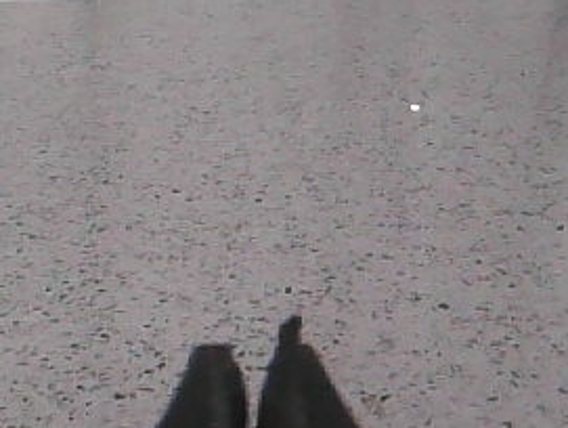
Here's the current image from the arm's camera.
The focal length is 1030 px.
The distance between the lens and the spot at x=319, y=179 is 15 in.
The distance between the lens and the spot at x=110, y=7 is 23 in.
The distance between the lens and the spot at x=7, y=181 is 15 in.
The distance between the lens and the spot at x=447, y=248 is 13 in.
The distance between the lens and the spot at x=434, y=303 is 12 in.
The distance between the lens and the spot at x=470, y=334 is 12 in.
